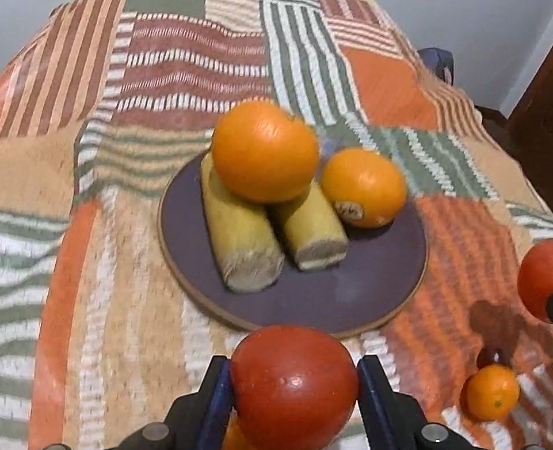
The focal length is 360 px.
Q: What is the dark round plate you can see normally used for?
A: It is normally used for holding or serving food.
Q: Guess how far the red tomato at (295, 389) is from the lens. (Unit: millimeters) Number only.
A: 92
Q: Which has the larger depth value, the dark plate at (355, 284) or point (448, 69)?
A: point (448, 69)
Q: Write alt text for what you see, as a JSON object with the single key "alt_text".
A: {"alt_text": "A robot gripper holds a round red fruit in front of a dark plate of produce on a colorful striped cloth."}
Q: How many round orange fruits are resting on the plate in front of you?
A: There are two round orange fruits on the plate.
